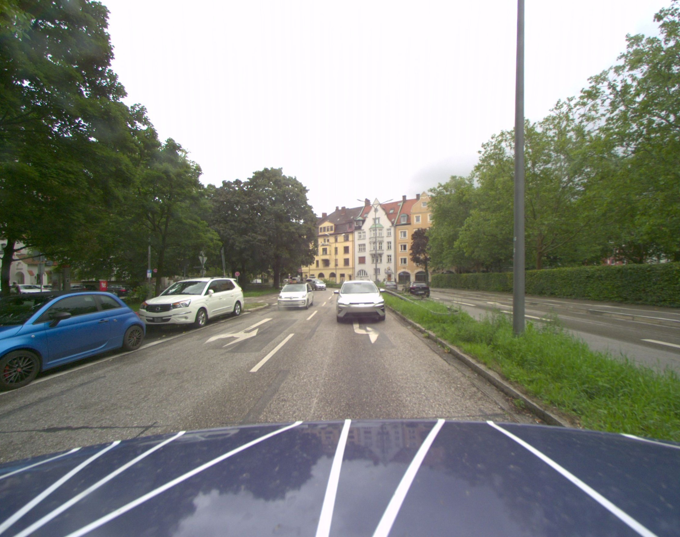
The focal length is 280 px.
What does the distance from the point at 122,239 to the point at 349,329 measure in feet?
41.7

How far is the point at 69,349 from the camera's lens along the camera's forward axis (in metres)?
5.17

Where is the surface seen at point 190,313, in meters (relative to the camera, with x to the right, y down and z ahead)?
(-4.96, 1.51, 9.29)

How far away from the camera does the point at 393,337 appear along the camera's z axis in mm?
7634

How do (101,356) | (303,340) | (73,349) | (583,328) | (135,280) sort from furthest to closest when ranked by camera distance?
1. (135,280)
2. (583,328)
3. (303,340)
4. (101,356)
5. (73,349)

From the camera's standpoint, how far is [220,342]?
7.90 m

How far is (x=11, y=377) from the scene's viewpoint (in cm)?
427

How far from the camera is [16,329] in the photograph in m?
4.70

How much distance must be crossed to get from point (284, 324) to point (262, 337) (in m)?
2.42

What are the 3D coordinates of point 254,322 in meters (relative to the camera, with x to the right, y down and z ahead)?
(-3.58, 2.27, 11.60)

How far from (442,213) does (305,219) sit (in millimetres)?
18965

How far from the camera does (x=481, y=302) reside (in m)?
17.8

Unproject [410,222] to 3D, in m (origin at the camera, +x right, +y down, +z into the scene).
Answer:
(18.33, -11.76, 71.85)

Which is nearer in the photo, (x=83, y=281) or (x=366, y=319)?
(x=366, y=319)

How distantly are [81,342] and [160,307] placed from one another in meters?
3.79

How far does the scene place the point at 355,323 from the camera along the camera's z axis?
10.4 metres

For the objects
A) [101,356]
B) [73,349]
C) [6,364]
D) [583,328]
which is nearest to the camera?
[6,364]

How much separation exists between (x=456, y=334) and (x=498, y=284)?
2125 cm

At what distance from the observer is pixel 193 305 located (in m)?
9.49

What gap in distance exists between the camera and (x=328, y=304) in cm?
1895

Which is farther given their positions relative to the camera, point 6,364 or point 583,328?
point 583,328

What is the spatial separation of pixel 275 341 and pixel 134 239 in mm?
12084

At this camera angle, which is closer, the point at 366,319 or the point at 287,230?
the point at 366,319
